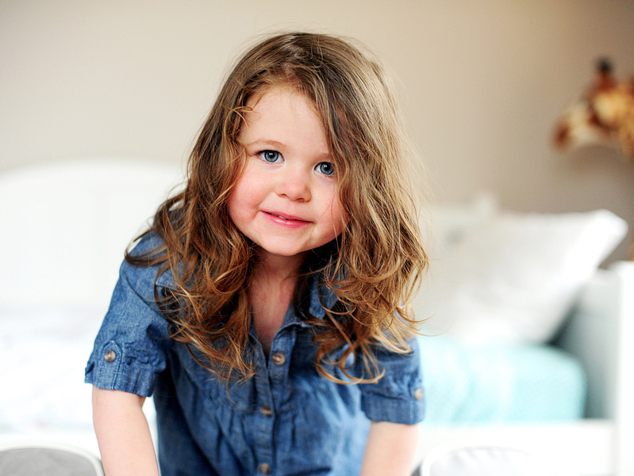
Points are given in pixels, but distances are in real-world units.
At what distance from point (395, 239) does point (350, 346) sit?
0.14 metres

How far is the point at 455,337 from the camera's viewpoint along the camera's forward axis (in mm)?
1315

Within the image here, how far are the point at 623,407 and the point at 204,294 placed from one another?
1.03m

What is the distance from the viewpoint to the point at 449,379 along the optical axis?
1.14 m

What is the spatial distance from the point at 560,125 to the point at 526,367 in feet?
3.29

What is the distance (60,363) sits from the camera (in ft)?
3.54

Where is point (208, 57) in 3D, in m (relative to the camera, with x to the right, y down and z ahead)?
(-0.34, -0.57, 1.71)

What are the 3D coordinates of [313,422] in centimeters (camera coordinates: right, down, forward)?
(0, 23, 68)

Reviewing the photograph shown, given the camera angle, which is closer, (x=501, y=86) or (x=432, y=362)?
(x=432, y=362)

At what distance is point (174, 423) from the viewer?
69cm

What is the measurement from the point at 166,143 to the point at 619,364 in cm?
143

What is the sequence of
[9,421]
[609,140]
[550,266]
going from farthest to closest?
[609,140] → [550,266] → [9,421]

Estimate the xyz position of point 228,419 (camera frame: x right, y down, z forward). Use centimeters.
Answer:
(-11, 22, 66)

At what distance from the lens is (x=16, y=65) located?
1.67 m

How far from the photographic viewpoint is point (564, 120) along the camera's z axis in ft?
6.00

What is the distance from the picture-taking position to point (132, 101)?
174 cm

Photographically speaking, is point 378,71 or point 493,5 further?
point 493,5

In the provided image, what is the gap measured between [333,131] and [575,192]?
1.74 m

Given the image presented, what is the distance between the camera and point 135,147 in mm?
1779

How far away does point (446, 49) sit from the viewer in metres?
1.89

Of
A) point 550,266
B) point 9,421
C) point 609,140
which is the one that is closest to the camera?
point 9,421

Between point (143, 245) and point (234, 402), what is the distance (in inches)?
8.5
